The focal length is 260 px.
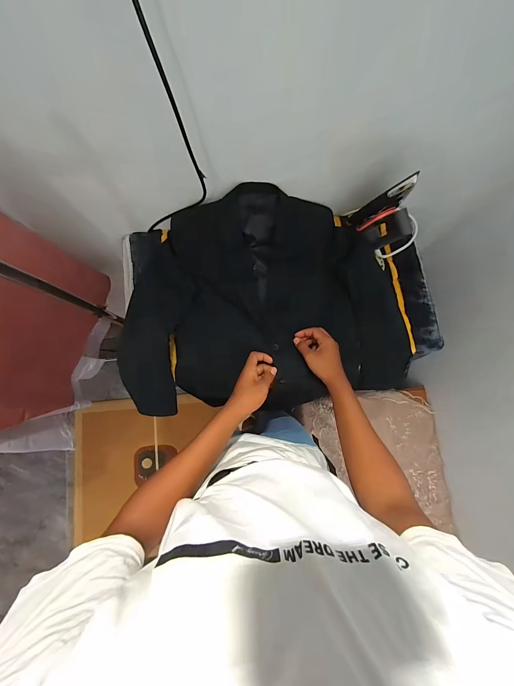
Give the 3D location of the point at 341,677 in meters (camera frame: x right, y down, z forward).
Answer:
(0.051, 0.201, 0.158)

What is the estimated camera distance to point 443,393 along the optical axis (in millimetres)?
1062

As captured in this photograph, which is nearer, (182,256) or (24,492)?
(182,256)

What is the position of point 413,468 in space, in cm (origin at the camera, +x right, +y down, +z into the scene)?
(63.2, 50.6, 106.4)

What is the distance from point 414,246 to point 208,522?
795 millimetres

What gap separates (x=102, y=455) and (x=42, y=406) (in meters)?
1.01

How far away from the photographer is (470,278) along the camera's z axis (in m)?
0.61

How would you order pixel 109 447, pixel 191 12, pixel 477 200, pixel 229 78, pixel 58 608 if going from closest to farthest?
pixel 58 608 < pixel 191 12 < pixel 229 78 < pixel 477 200 < pixel 109 447

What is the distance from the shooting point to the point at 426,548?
30.5 centimetres

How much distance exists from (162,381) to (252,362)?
247 millimetres

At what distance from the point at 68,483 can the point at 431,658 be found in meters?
1.89

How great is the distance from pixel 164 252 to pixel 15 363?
41.3 cm

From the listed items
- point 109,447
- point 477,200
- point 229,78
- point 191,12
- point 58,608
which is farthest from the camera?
point 109,447

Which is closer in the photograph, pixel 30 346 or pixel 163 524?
pixel 163 524

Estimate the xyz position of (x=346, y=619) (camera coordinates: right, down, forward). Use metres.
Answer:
(0.065, 0.200, 0.191)

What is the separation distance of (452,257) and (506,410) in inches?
14.38

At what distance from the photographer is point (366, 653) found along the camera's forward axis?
6.81 inches

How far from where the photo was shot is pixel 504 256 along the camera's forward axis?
0.52 metres

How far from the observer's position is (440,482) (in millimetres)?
1073

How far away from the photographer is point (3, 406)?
0.56 metres

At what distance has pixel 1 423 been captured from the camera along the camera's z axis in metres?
0.57

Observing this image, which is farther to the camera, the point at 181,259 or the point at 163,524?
the point at 181,259

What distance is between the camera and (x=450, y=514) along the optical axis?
41.23 inches
